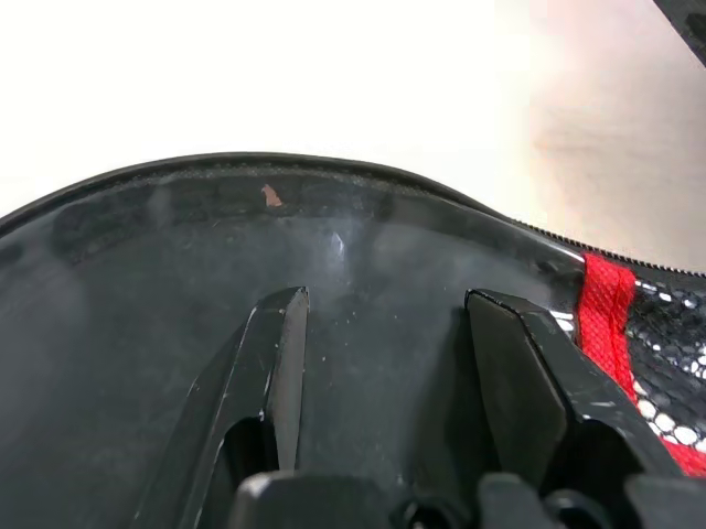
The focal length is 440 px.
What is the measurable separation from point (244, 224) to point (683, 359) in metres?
0.113

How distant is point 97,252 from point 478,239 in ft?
0.322

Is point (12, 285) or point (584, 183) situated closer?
point (12, 285)

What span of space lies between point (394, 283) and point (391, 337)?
14 mm

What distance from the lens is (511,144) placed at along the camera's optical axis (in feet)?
0.502

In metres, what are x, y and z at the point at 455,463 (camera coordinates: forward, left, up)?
(0.089, -0.021, -0.041)

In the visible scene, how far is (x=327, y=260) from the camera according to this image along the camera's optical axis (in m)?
0.113

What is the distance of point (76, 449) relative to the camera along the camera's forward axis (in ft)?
0.286

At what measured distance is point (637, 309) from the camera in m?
0.105

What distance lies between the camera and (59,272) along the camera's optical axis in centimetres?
10.6

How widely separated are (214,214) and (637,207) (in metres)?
0.132

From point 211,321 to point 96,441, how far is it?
3.3 cm

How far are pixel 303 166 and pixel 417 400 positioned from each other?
0.234 feet

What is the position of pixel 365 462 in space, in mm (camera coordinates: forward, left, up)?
(89, -3, -40)

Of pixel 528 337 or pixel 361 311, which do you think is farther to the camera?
pixel 361 311

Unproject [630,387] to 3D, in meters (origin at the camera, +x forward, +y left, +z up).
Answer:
(0.100, -0.064, -0.028)

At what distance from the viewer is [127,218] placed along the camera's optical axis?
111mm

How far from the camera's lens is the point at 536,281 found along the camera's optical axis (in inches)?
4.48

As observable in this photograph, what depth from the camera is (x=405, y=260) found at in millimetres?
114

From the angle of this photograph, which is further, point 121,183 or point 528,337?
point 121,183

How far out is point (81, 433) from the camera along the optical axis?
0.291ft
